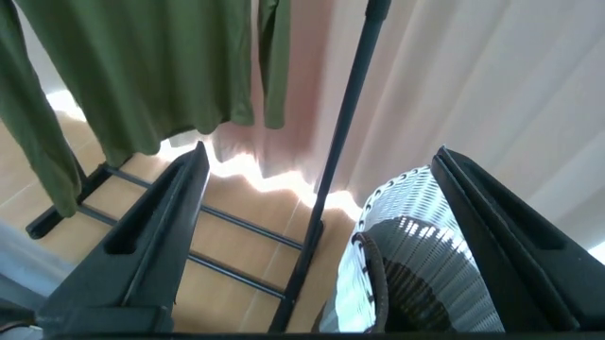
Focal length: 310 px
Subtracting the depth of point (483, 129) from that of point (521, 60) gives -138mm.
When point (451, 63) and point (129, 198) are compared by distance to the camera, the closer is point (451, 63).
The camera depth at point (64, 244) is 818mm.
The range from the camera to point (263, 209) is 974mm.
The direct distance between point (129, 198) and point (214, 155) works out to 294mm.
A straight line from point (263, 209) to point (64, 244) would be 552mm long.
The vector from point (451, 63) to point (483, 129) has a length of 214mm.
